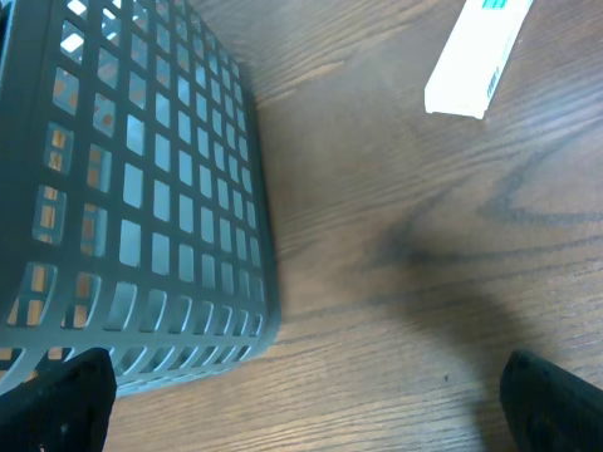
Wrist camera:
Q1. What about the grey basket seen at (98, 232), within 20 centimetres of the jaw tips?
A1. Yes

